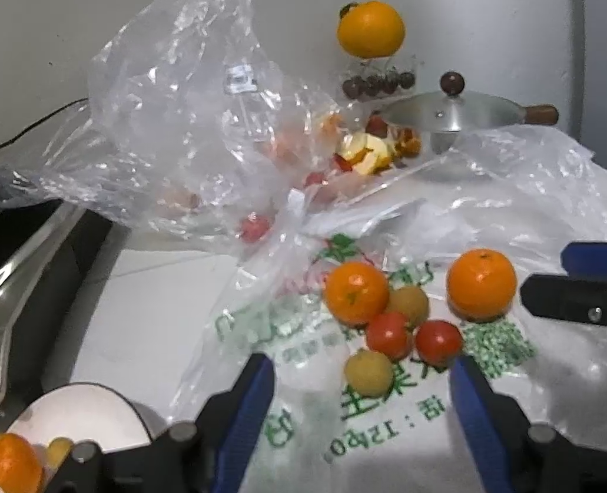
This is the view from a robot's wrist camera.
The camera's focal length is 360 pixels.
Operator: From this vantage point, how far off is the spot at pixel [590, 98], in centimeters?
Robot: 42.7
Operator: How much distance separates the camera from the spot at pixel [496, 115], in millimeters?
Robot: 356
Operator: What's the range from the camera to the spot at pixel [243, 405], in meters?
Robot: 0.088
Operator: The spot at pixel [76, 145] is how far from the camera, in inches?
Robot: 15.1
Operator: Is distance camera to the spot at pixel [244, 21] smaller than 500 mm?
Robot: yes
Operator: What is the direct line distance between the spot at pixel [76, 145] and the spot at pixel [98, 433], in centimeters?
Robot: 35.4
